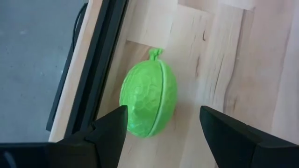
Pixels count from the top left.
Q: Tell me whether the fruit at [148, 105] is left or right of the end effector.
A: left
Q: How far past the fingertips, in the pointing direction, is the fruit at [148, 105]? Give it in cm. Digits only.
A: 0.8
